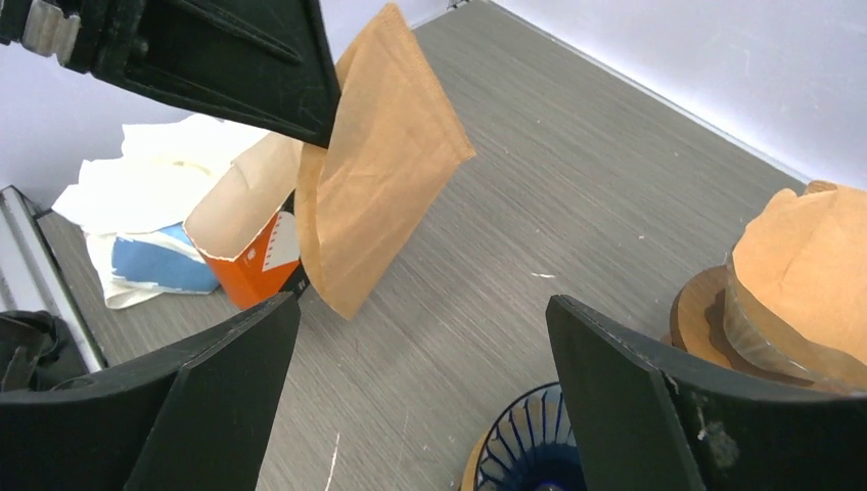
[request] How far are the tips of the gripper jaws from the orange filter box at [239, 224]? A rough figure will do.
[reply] 29 cm.
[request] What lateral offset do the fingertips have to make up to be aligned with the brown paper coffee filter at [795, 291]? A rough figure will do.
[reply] 22 cm right.
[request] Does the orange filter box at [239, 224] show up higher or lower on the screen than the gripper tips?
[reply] Higher.
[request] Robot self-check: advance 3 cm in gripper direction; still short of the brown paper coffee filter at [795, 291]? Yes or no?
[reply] Yes.
